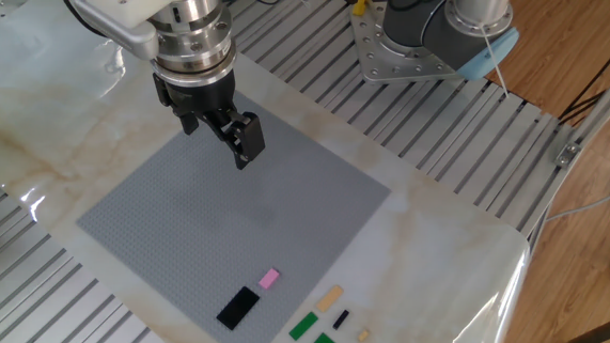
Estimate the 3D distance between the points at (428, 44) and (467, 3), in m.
0.137
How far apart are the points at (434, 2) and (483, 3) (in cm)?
13.3
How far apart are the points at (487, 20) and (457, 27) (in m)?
0.050
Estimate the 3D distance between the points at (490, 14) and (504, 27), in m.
0.049
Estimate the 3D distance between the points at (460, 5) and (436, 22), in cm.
8.5
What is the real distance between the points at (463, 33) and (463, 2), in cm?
5.4
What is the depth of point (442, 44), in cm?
89.7
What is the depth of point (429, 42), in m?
0.920
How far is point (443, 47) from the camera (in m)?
0.899
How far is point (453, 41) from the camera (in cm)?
86.6
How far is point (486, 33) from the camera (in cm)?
82.5
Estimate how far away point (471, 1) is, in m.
0.787
